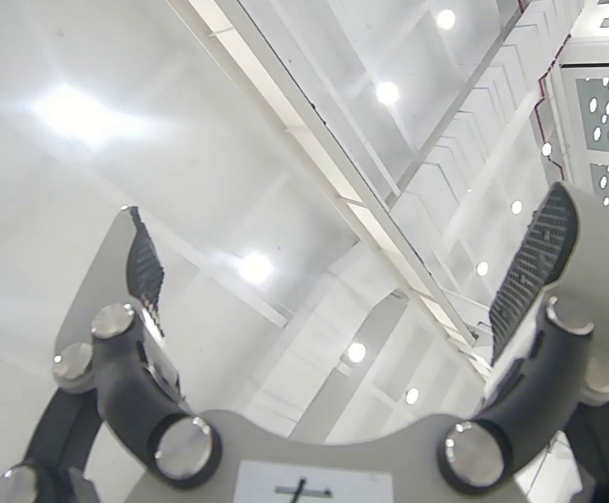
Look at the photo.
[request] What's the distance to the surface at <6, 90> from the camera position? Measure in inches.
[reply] 127.0
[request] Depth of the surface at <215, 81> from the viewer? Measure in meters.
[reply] 3.759
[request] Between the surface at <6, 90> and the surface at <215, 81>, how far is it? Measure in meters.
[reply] 1.882
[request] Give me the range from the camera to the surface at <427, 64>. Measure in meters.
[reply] 5.279
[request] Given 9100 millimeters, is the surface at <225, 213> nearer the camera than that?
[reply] yep
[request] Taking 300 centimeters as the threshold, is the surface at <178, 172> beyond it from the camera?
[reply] yep
